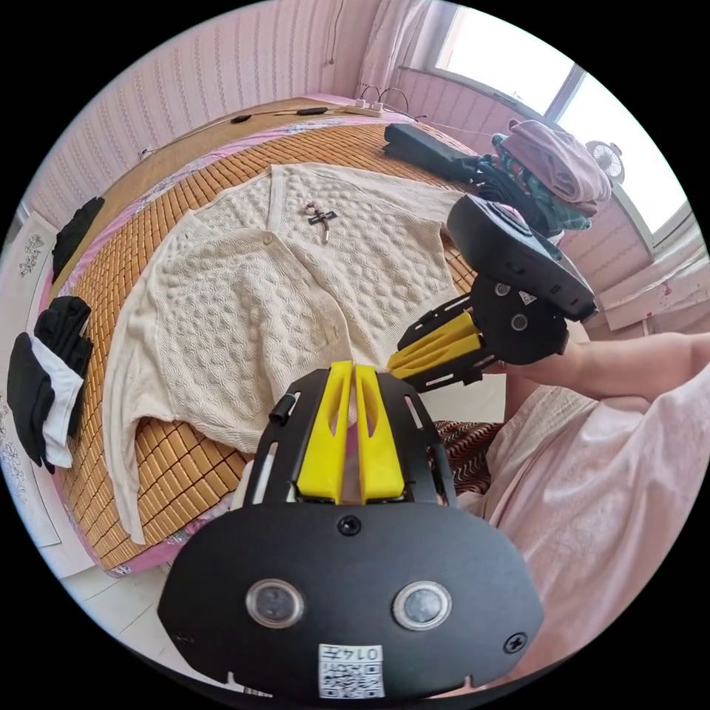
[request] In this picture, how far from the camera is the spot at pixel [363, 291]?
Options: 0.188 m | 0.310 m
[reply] 0.310 m
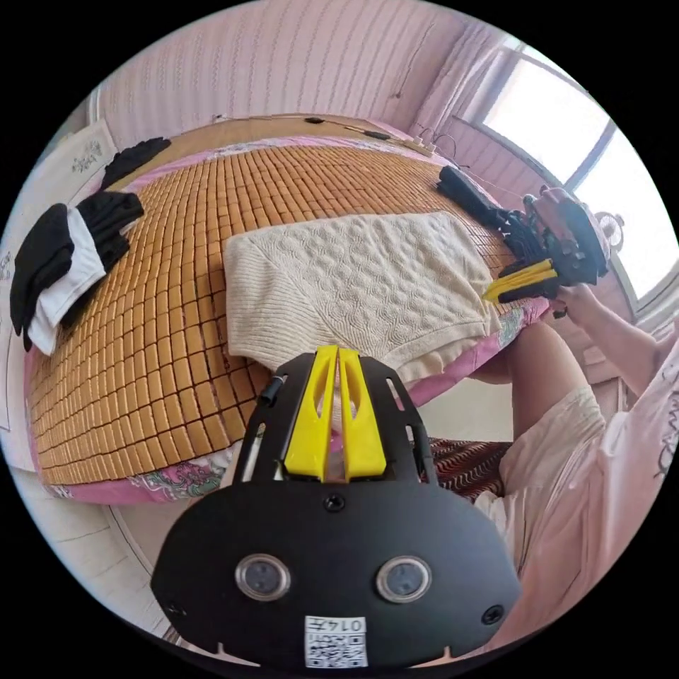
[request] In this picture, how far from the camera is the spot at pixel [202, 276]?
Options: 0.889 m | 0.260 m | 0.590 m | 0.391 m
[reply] 0.260 m
